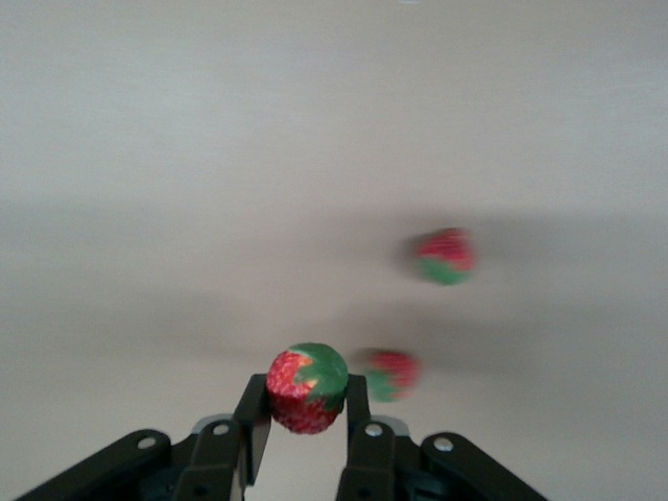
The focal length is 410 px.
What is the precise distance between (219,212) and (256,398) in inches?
6.15

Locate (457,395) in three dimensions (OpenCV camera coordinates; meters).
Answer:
(0.086, 0.102, 0.286)

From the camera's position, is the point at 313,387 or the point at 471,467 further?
the point at 313,387

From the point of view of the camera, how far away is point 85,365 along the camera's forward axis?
0.295 m

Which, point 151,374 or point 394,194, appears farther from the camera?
point 151,374

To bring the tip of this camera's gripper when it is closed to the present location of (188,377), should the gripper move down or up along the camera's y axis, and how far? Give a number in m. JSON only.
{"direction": "down", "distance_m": 0.032}

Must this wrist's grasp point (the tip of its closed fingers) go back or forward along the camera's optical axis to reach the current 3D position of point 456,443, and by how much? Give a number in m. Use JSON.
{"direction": "back", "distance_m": 0.056}

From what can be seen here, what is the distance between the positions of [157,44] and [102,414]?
0.266m

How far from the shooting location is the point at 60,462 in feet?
1.032

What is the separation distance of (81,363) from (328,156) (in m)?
0.235

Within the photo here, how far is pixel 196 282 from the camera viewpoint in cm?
27.7

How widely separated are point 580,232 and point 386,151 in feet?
0.443

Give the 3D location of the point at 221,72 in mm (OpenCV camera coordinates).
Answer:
(-71, -110, 247)

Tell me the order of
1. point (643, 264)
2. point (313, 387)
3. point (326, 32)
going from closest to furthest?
point (313, 387) < point (326, 32) < point (643, 264)

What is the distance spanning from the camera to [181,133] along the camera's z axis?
25.6 cm

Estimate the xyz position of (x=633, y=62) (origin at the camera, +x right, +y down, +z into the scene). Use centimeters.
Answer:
(17.4, -11.1, 23.4)

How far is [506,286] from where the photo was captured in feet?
0.878

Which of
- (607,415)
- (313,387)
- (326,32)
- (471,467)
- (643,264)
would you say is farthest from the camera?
(607,415)

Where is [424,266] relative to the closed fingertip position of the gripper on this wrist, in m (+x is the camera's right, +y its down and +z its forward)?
(0.064, -0.051, 0.084)

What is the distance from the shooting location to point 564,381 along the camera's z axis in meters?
0.280

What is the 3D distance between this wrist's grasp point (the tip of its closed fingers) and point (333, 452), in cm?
16.5

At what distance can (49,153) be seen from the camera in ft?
0.863

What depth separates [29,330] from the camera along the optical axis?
29.1cm

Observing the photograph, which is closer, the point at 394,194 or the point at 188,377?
the point at 394,194

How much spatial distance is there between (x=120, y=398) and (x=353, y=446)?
0.845 feet

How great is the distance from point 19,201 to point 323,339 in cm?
22.7

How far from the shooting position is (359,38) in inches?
9.41
